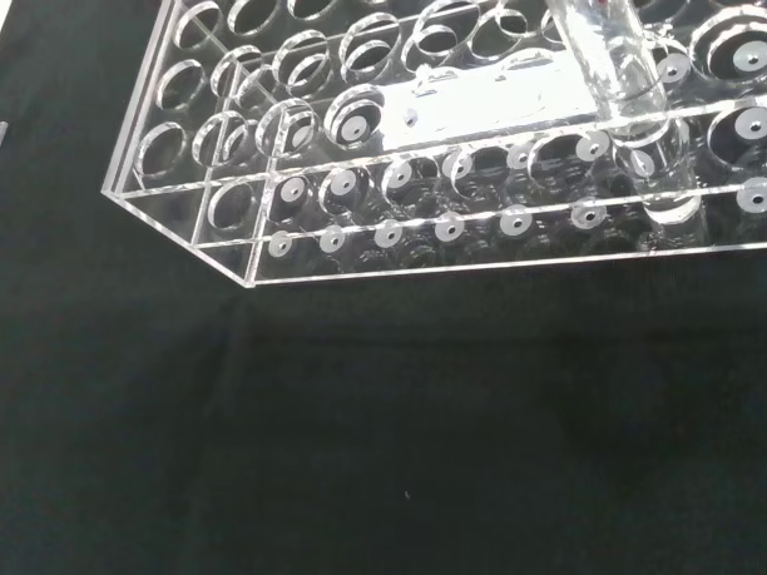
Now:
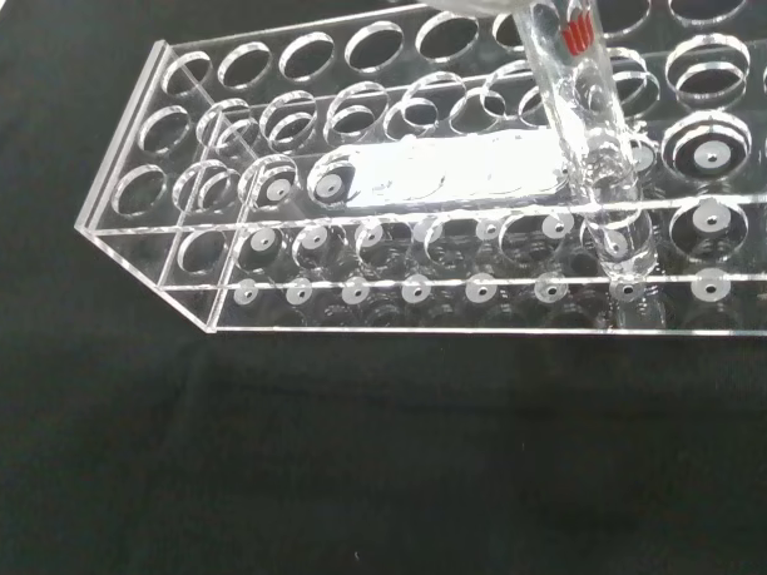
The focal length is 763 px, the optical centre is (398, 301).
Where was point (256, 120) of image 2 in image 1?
[269, 66]
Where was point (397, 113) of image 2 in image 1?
[413, 43]
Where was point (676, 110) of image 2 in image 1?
[706, 10]
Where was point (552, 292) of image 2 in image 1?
[590, 218]
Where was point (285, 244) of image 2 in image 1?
[311, 192]
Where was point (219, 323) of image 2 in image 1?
[257, 277]
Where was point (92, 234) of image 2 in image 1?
[120, 198]
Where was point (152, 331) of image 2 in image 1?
[192, 291]
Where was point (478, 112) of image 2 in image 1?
[495, 33]
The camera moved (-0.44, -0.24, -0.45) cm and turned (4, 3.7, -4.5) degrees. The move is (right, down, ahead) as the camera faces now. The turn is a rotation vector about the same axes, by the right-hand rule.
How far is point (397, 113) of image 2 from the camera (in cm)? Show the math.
Match in image 1: (413, 43)
Lens distortion: small
Without the rotation = (413, 43) rotated by (-4, -3.7, 4.5) degrees = (382, 101)
Shift in x = 382 − 397 = -15 px
Pixels from centre = 382 − 398 = -16 px
Depth = (focal length × move right − pixels from centre × move ahead) ÷ shift = (763 × (-0.44) − (-16) × (-0.45)) ÷ (-15) = (-335.72 − 7.2) ÷ (-15) = -342.92 ÷ (-15) = 22.9 cm
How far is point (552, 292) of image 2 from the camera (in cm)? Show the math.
Match in image 1: (590, 218)
Lens distortion: small
Without the rotation = (590, 218) rotated by (-4, -3.7, 4.5) degrees = (541, 285)
Shift in x = 541 − 552 = -11 px
Pixels from centre = 541 − 398 = 143 px
Depth = (focal length × move right − pixels from centre × move ahead) ÷ shift = (763 × (-0.44) − 143 × (-0.45)) ÷ (-11) = (-335.72 − (-64.35)) ÷ (-11) = -271.37 ÷ (-11) = 24.7 cm
